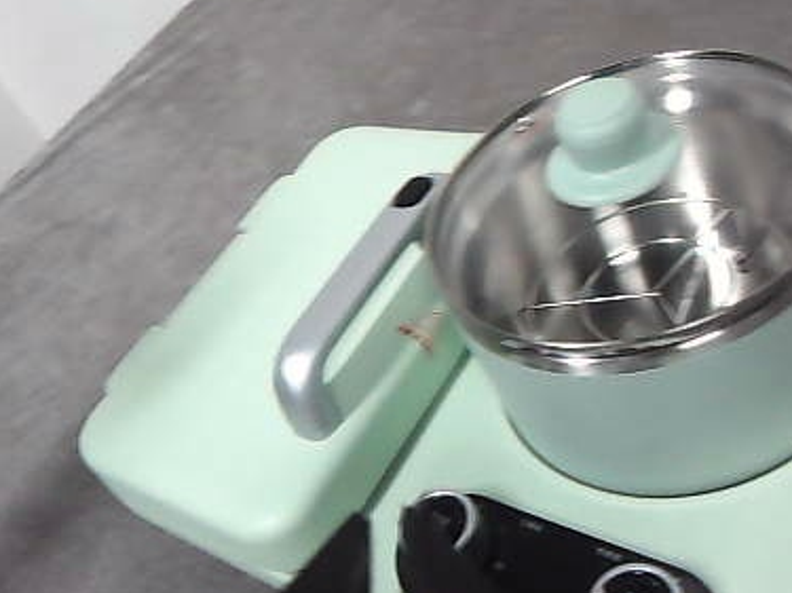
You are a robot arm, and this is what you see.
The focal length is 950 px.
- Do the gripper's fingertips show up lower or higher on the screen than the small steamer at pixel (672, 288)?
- Lower.
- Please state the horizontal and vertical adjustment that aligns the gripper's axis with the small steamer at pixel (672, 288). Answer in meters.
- 0.117 meters to the right, 0.057 meters down.
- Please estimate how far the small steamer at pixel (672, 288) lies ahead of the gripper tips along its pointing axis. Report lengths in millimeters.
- About 260 millimeters.
